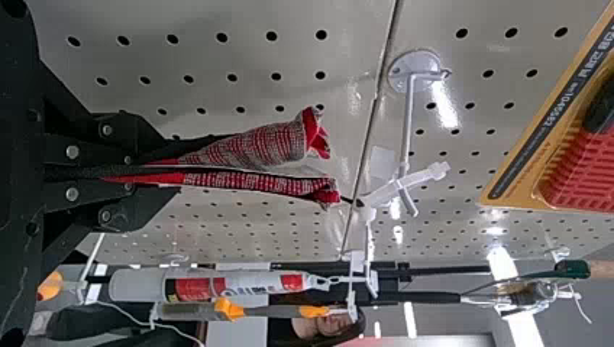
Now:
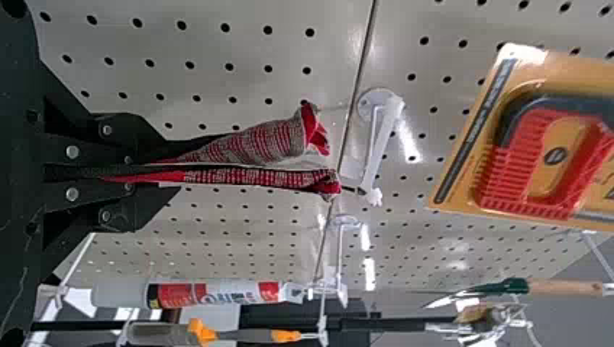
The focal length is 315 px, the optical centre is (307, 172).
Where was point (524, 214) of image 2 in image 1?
[609, 212]
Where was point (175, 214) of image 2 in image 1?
[189, 200]
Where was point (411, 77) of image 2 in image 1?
[462, 33]
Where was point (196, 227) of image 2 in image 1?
[212, 211]
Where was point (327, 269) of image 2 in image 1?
[355, 256]
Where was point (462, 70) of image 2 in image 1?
[534, 20]
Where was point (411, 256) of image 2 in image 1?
[447, 230]
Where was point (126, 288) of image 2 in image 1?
[143, 282]
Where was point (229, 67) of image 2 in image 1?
[223, 37]
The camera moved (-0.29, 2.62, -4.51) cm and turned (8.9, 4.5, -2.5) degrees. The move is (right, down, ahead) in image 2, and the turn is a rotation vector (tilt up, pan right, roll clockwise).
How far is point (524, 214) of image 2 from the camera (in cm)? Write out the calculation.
In image 1: (609, 212)
Lens distortion: small
With the camera's turn undone = (609, 212) rotated by (-8.9, -4.5, 2.5) degrees = (571, 271)
Shift in y = 271 - 214 = 57 px
Pixels from centre = 271 - 172 = 99 px
Depth = (focal length · move down - pixels from centre · move ahead) / shift = (315 · 2.62 - 99 · (-4.51)) / 57 = (825.3 - (-446.49)) / 57 = 1271.79 / 57 = 22.3 cm
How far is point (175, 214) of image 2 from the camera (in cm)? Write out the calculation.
In image 1: (189, 200)
Lens distortion: small
With the camera's turn undone = (189, 200) rotated by (-8.9, -4.5, 2.5) degrees = (154, 246)
Shift in y = 246 - 214 = 32 px
Pixels from centre = 246 - 172 = 74 px
Depth = (focal length · move down - pixels from centre · move ahead) / shift = (315 · 2.62 - 74 · (-4.51)) / 32 = (825.3 - (-333.74)) / 32 = 1159.04 / 32 = 36.2 cm
